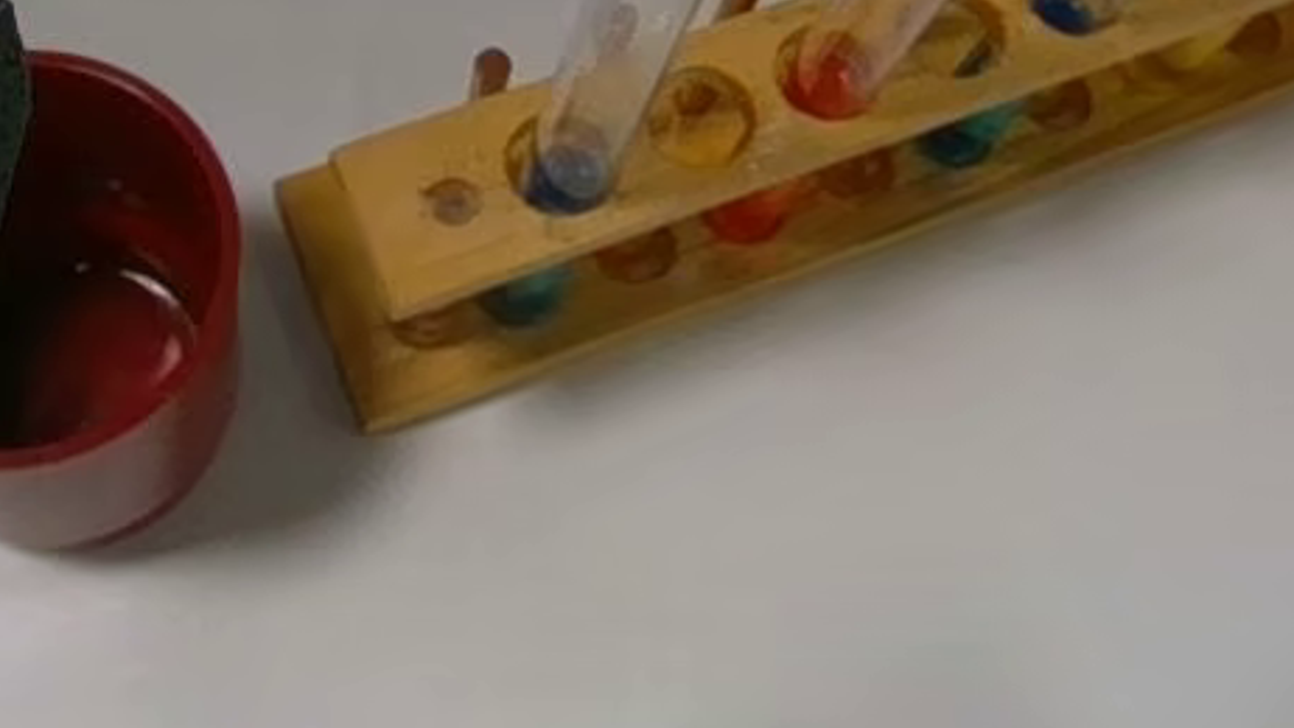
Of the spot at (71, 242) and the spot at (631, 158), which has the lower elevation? spot at (71, 242)
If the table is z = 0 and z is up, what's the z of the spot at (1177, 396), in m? 0.000
